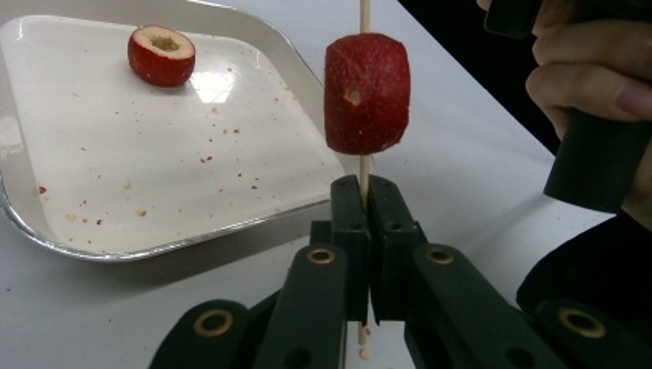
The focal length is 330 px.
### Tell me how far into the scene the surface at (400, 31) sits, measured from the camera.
Estimated at 43.3 cm.

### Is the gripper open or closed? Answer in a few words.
Closed around a thin stick.

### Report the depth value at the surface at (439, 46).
It's 47.9 cm away.

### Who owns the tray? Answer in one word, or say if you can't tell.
Unknown

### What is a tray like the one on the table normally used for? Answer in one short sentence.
It is normally used for holding or carrying food and other items.

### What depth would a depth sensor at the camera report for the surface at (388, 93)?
About 7.4 cm from the camera.

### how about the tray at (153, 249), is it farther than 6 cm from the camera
Yes

